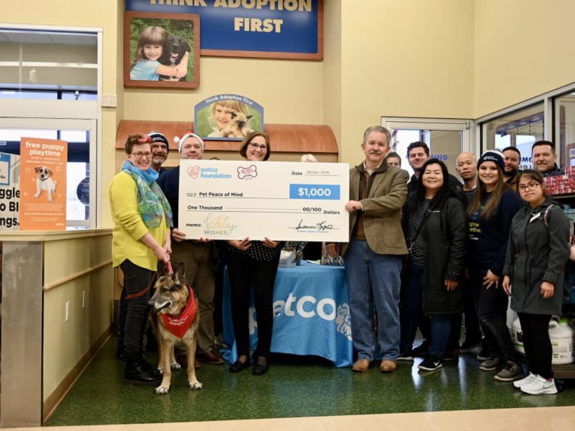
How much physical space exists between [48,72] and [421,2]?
182 inches

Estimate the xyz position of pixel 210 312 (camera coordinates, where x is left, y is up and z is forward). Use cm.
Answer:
(62, -78, 397)

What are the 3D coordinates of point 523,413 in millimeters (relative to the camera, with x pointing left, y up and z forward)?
(-1399, -1178, 2980)

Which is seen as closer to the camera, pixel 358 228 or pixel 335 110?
pixel 358 228

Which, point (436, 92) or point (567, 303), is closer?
point (567, 303)

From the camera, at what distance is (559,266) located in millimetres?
3200

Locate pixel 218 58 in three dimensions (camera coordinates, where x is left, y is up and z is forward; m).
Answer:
(0.93, 2.10, 6.63)

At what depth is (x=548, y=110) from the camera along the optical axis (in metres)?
5.13

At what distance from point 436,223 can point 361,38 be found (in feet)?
10.8

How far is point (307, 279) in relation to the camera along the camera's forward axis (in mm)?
3949

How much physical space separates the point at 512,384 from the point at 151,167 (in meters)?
3.07

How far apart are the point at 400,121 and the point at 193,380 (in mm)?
4307

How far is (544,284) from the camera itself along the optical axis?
127 inches

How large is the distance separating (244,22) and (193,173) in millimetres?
3824

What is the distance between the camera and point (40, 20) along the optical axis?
5517 mm

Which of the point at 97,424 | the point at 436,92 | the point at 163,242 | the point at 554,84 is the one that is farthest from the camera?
the point at 436,92

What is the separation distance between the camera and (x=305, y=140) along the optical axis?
20.8ft

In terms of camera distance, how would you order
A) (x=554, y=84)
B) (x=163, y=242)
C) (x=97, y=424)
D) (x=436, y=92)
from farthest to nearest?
(x=436, y=92)
(x=554, y=84)
(x=163, y=242)
(x=97, y=424)

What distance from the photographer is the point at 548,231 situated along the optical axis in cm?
326

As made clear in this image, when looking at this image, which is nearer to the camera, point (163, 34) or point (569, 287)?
point (569, 287)

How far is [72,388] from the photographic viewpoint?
3.34 metres

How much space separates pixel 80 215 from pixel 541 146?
4817mm

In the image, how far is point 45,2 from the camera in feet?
18.1
